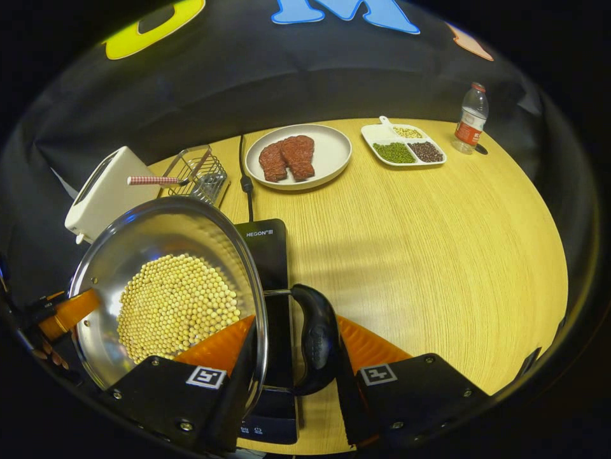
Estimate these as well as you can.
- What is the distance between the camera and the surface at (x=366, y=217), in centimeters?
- It's about 30.3 cm away.
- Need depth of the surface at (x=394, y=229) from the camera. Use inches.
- Roughly 11.2 in.
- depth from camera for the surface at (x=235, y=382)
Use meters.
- 0.063 m.
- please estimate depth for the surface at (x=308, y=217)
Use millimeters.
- Roughly 317 mm.
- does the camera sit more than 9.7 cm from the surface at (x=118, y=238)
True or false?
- true
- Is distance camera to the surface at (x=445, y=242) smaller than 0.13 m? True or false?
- false
